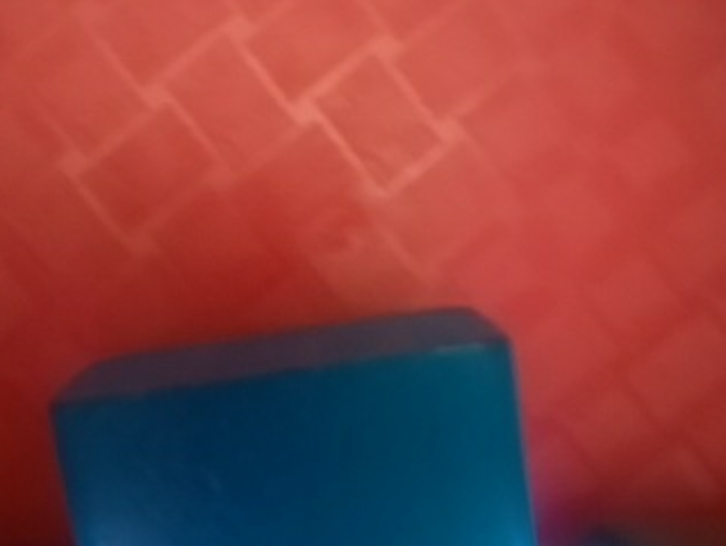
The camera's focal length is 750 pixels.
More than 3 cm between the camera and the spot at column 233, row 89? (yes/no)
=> Yes.
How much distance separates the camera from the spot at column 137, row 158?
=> About 6.7 cm.
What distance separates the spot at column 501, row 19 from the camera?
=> About 7.1 cm.
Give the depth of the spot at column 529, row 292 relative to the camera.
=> About 7.3 cm.
